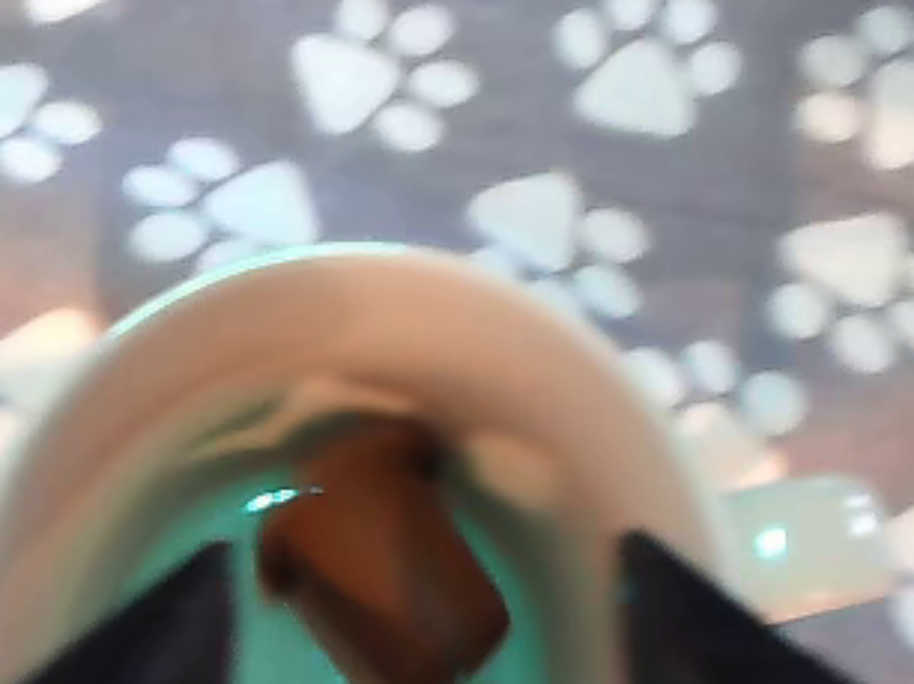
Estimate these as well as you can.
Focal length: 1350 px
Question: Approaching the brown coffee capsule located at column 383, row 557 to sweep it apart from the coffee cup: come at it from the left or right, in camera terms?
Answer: left

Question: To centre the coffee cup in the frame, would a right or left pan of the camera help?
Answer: left

